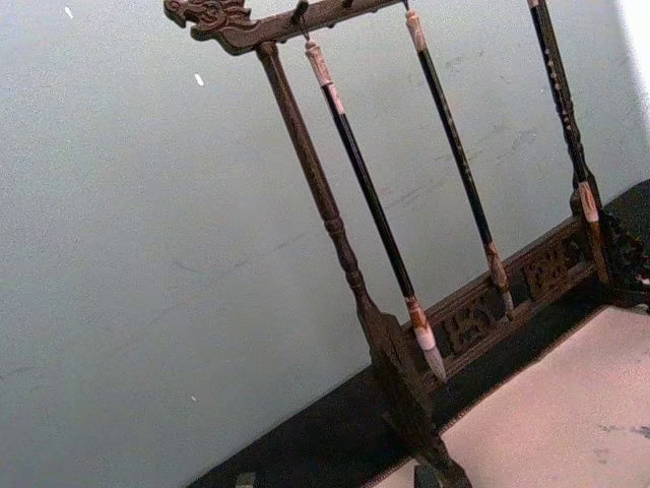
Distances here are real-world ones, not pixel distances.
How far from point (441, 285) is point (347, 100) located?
0.818ft

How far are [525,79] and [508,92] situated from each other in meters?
0.030

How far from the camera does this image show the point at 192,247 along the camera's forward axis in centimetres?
39.5

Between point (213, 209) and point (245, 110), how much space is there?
0.102 metres

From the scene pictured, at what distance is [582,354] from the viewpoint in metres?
0.262

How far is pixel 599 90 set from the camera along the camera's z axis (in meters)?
0.535

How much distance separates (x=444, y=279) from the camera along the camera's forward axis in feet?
1.636

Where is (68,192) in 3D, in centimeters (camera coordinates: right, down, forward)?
(-22.8, -4.0, 35.1)

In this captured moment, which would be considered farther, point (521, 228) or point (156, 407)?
point (521, 228)

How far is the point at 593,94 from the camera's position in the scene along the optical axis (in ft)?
1.747

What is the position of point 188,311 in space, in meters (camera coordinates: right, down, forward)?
(-0.140, 0.074, 0.404)

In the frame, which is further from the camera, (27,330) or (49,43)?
(27,330)

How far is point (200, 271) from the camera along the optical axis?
15.80 inches

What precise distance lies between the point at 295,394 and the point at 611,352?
317mm

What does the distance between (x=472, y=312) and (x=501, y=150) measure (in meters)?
0.296

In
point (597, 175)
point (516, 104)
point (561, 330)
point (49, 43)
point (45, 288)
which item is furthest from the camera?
point (597, 175)

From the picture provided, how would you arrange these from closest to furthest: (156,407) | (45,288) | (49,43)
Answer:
(49,43), (45,288), (156,407)

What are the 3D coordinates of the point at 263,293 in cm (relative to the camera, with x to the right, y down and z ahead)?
(-6.7, 5.9, 42.7)

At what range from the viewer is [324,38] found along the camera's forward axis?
1.315 ft

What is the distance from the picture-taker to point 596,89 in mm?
533

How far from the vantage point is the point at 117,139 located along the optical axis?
356 millimetres

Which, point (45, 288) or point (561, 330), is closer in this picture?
point (561, 330)

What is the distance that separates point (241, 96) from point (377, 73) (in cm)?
14.8
